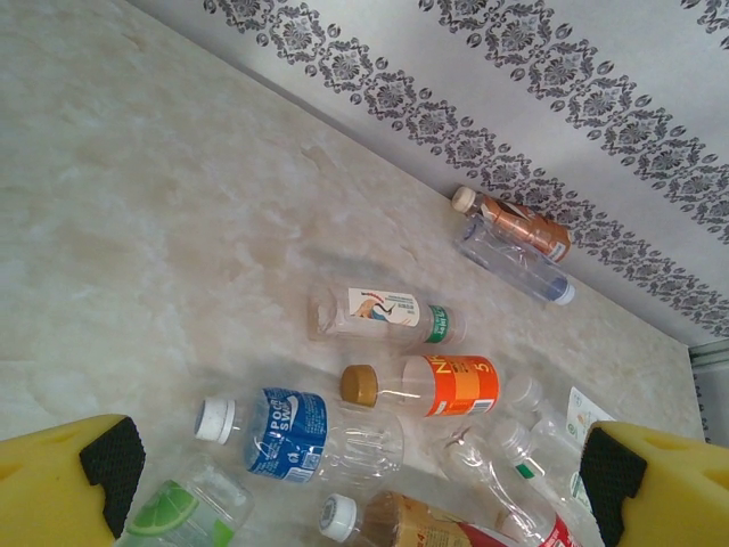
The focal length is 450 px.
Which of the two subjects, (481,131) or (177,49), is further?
(481,131)

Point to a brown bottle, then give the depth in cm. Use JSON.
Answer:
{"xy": [524, 226], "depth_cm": 58.2}

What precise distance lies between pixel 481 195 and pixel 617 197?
0.172m

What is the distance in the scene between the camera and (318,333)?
43.2 cm

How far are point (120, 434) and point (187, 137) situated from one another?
41.1 cm

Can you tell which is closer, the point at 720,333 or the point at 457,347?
the point at 457,347

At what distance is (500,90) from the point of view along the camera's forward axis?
0.480 m

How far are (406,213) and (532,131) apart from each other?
6.78 inches

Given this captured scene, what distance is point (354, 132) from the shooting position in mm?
563

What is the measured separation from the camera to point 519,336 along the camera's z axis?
0.575m

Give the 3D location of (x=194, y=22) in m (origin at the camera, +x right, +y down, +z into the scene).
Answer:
(-0.176, -0.276, 0.480)

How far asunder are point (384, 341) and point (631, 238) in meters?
0.414

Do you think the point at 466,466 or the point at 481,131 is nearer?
the point at 466,466

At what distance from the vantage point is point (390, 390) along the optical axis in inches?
16.45

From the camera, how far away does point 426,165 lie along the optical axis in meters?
0.589

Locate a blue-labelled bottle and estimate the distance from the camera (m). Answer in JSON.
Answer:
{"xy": [285, 433], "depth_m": 0.319}

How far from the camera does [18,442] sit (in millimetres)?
77

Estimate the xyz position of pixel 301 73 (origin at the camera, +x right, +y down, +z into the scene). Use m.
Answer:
(-0.063, -0.232, 0.508)

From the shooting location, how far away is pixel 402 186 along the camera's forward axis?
0.571 m

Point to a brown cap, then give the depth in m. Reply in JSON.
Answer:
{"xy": [360, 385], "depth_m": 0.386}
